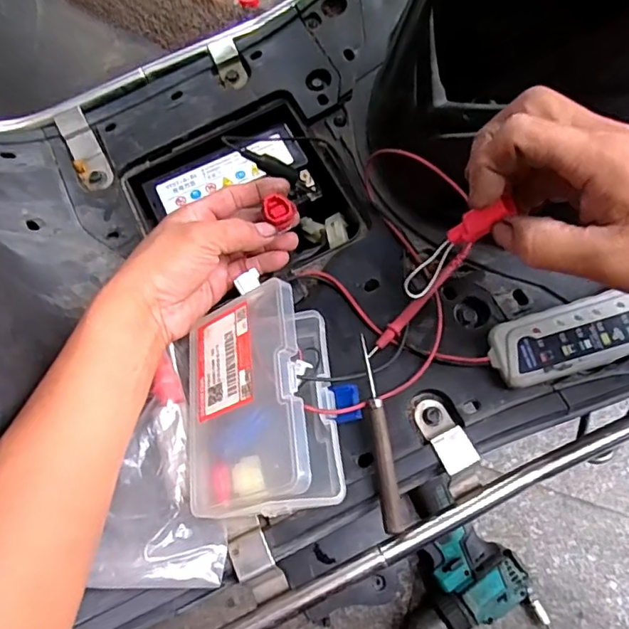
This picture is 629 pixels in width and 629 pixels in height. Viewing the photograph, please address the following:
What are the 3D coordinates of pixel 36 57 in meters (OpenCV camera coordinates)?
(-0.382, -0.354, 0.757)

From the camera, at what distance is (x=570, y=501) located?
67.3 centimetres

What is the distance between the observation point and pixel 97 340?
33.0 cm

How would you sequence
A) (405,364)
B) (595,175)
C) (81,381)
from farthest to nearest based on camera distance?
(405,364)
(81,381)
(595,175)

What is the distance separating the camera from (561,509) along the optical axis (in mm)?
670

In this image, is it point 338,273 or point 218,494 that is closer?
point 218,494

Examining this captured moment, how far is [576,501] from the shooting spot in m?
0.674

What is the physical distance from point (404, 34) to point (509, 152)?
7.88 inches

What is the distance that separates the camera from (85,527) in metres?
0.281

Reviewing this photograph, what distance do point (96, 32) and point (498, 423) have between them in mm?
763

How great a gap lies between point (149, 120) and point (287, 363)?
29.9cm

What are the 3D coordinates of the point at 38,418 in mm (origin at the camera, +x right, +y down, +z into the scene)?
(-147, 56, 294)

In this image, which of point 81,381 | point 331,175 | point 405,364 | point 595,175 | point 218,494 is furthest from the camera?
point 331,175

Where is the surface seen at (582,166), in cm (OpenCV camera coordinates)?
(12.2, -6.7, 25.0)

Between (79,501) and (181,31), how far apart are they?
0.773 metres

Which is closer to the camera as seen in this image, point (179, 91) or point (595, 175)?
point (595, 175)

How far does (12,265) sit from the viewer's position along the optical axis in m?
0.368

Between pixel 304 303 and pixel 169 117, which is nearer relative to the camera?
pixel 304 303

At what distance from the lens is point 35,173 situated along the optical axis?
474 millimetres

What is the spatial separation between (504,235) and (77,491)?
0.258 m

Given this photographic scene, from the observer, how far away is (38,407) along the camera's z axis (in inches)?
11.83

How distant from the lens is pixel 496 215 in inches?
11.68

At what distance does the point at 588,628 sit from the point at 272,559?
466mm
